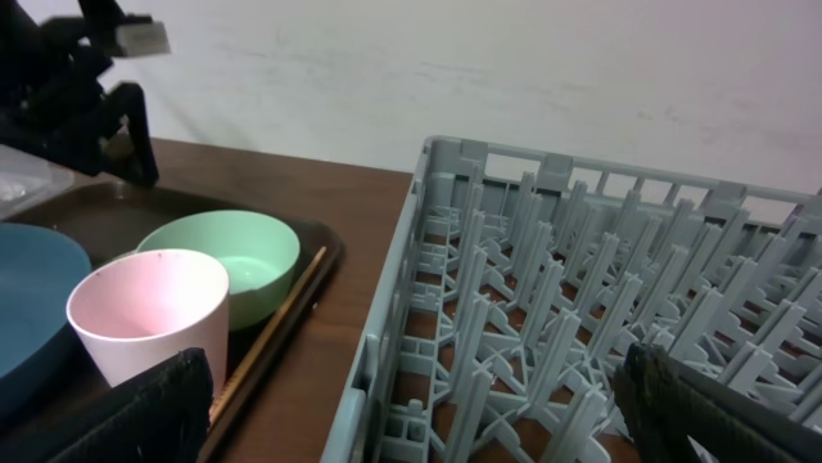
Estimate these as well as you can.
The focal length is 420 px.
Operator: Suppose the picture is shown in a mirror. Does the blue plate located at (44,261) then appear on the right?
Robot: Yes
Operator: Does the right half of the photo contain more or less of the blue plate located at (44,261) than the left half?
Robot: Less
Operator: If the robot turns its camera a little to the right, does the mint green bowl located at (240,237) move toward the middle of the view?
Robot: No
